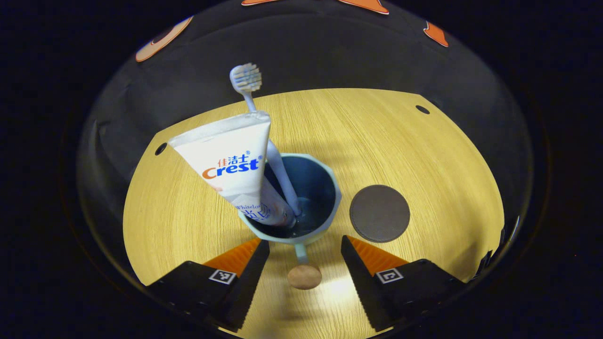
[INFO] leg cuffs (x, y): leg cuffs not visible
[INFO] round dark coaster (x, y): column 379, row 213
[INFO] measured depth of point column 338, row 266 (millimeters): 173
